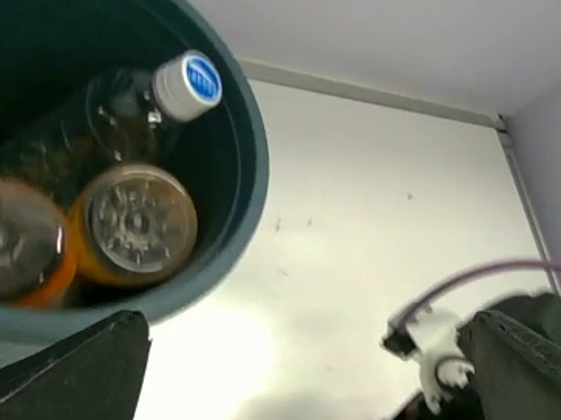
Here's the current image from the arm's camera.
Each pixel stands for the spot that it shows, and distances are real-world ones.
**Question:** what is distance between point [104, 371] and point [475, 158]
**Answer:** It comes to 85.0 centimetres.

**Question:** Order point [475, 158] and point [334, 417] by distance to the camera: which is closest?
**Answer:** Point [334, 417], by the look of it.

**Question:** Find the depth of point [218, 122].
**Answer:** It's 36.5 centimetres away.

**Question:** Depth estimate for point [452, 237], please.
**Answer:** Point [452, 237] sits about 79.1 centimetres away.

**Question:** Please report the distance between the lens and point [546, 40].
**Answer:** I'd estimate 82.9 centimetres.

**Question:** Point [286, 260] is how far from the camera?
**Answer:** Maybe 63.7 centimetres.

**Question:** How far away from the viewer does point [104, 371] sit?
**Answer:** Its depth is about 12.4 centimetres.

